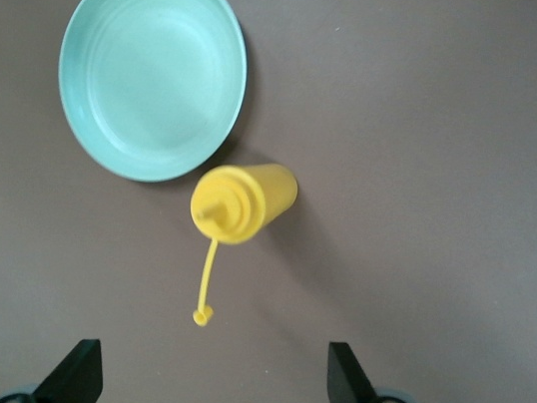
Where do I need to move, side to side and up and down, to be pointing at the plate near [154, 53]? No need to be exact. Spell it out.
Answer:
Left three inches / up seven inches
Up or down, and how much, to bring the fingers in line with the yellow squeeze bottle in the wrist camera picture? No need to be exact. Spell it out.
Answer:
Up two inches
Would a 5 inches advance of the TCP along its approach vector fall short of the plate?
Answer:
Yes
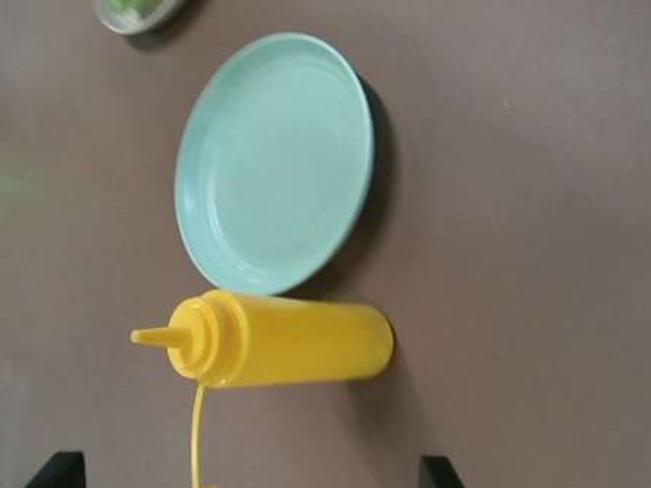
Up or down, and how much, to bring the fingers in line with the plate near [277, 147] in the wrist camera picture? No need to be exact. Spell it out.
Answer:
Up five inches
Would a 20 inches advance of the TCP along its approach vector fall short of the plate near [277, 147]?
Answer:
No
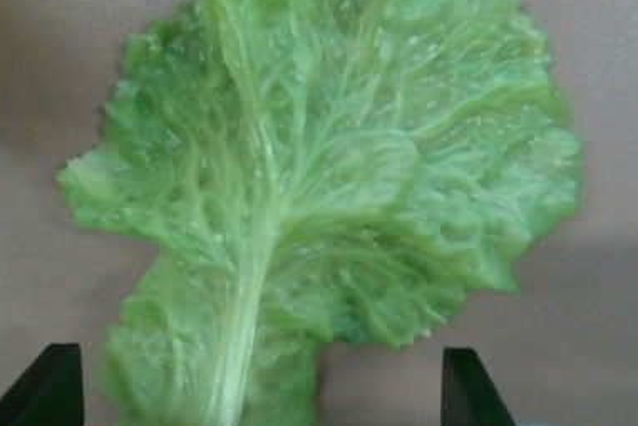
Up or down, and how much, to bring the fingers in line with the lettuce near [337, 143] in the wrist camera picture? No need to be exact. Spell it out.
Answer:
Up two inches
